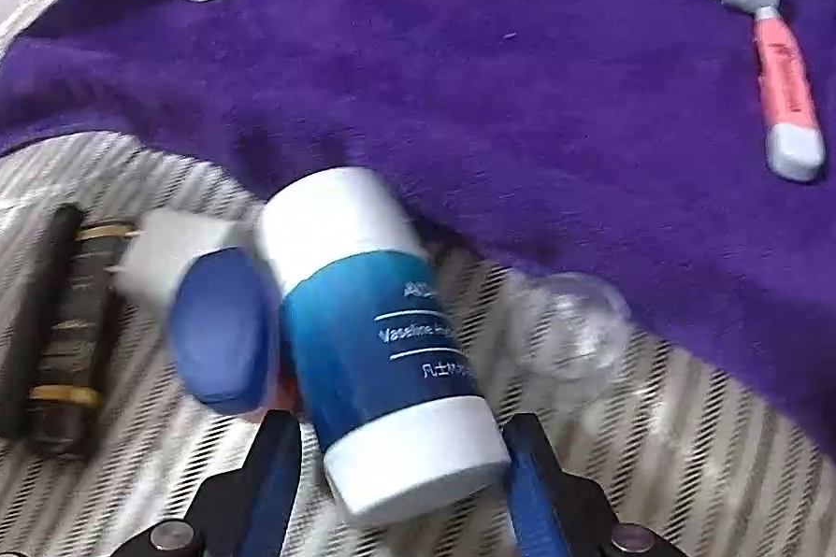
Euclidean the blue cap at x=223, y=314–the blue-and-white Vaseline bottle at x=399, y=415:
5 cm
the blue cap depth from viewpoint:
12 cm
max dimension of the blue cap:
4 cm
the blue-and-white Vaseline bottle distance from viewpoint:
9 cm
